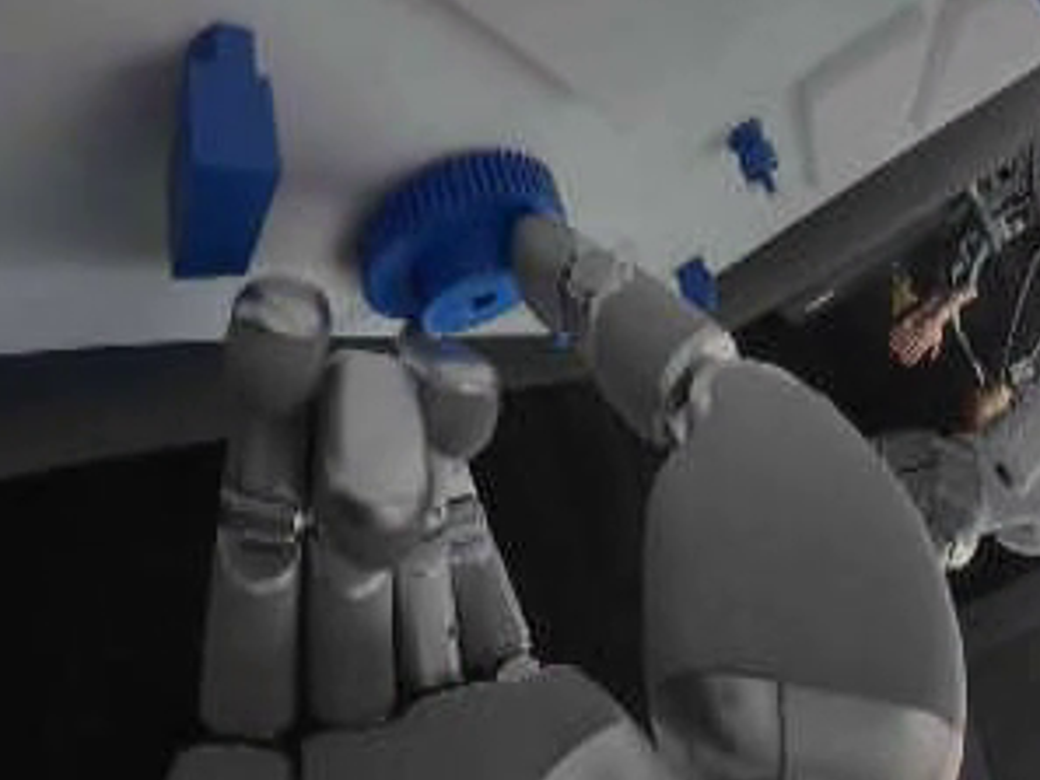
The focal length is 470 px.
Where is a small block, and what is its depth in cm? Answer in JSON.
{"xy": [225, 148], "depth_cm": 4.9}
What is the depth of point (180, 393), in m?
0.152
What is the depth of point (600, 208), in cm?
16.4
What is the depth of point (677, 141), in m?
0.143
